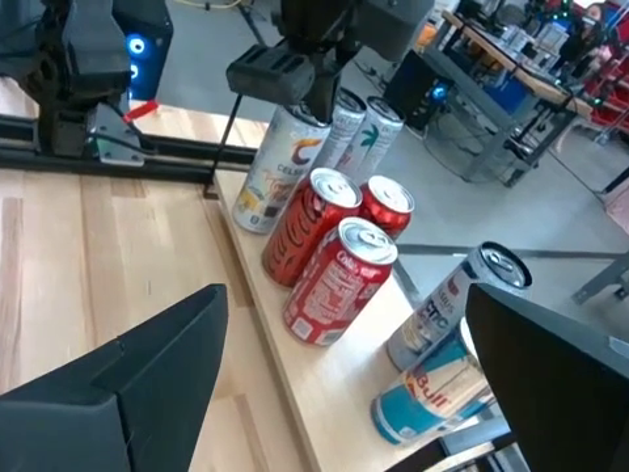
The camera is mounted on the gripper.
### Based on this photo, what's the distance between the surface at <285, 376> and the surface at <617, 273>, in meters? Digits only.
2.783

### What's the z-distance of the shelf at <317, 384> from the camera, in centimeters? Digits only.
39.1

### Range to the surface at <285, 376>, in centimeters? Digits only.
38.7

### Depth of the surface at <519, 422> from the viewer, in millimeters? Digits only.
86

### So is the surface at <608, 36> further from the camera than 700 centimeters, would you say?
Nope

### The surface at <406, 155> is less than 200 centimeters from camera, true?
Nope

